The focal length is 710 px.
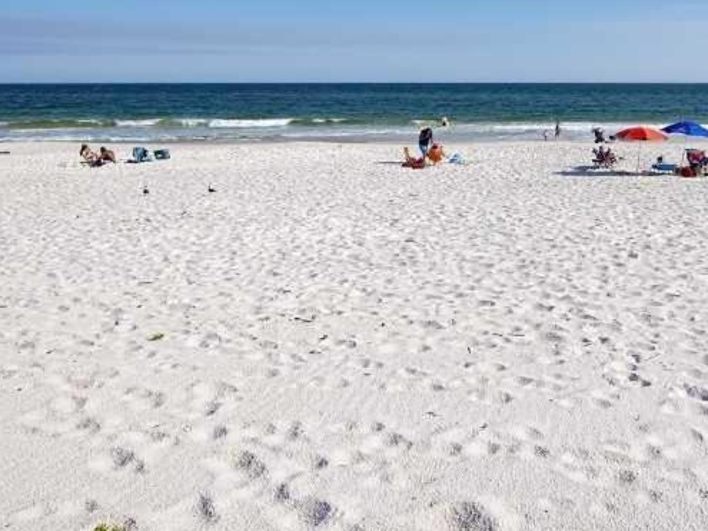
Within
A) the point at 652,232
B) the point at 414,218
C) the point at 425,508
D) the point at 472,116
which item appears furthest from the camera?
the point at 472,116

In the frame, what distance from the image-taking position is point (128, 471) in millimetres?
4675

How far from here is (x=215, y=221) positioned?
43.7ft

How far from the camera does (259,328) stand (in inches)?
285

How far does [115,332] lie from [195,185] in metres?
11.5

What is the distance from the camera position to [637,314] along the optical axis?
6.84m

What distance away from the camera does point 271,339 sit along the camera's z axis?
6887 millimetres

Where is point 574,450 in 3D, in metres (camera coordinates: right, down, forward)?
(1.38, 1.15, 4.41)

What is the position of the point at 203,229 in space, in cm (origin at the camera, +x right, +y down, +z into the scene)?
(-239, -64, 1253)

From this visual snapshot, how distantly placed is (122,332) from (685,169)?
598 inches

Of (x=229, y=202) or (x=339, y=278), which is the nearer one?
(x=339, y=278)

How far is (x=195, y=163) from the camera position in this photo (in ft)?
78.6

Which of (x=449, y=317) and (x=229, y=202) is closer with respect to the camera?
(x=449, y=317)

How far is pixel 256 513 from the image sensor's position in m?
4.08

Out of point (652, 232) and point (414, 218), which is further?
point (414, 218)

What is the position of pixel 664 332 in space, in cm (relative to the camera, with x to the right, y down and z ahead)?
(286, 65, 626)

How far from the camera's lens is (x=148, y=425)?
208 inches

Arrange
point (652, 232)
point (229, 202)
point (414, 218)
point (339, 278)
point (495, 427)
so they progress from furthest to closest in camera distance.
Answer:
1. point (229, 202)
2. point (414, 218)
3. point (652, 232)
4. point (339, 278)
5. point (495, 427)

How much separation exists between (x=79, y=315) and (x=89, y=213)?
7.11 m

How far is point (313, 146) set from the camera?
1186 inches

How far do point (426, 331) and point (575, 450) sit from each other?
8.30ft

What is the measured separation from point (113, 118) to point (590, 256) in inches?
1785

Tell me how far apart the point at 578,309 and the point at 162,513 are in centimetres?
445
